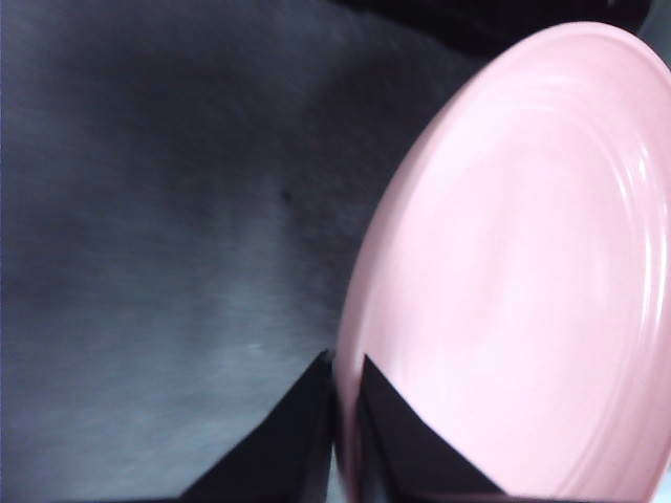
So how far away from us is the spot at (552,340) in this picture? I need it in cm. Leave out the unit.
19.9

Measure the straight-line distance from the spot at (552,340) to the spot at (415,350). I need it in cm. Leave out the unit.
7.6

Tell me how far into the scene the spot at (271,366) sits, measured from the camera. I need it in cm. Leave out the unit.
22.1

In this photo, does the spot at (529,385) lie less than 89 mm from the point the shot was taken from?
nope

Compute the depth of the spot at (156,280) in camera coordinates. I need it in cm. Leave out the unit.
20.0

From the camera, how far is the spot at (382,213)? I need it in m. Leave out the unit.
0.135

